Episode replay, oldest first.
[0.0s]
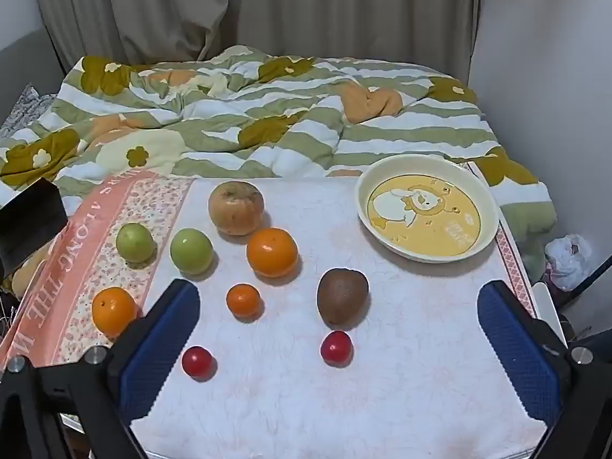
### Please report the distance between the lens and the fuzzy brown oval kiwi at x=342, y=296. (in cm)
~32.3 centimeters

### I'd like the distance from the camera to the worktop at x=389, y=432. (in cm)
~24.6 centimeters

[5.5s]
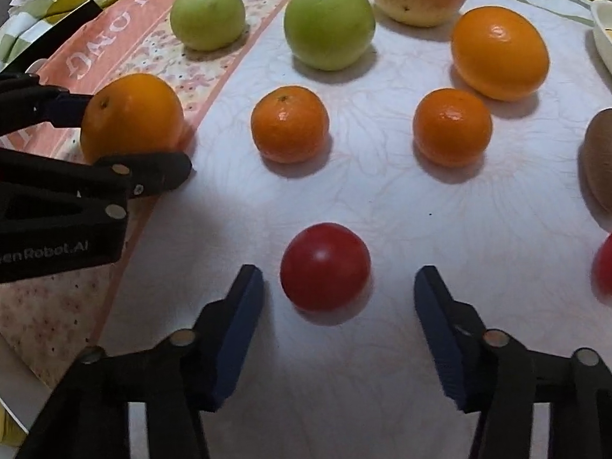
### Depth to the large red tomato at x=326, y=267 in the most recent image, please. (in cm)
~10.6 centimeters

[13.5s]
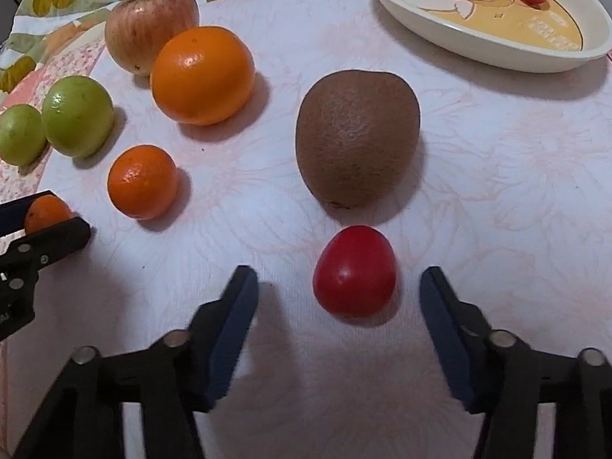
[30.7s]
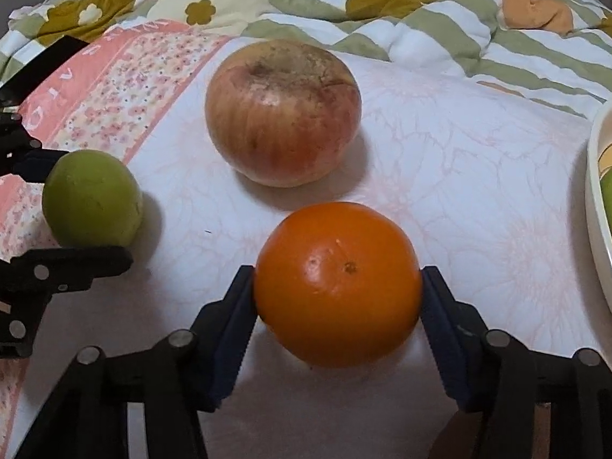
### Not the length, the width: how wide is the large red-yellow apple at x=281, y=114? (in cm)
~6.7 centimeters

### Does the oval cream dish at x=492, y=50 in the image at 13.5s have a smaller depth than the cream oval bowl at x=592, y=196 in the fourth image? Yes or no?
No

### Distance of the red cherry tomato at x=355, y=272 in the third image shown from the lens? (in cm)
~10.9 centimeters

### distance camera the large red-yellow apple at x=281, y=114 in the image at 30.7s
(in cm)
~11.8 centimeters

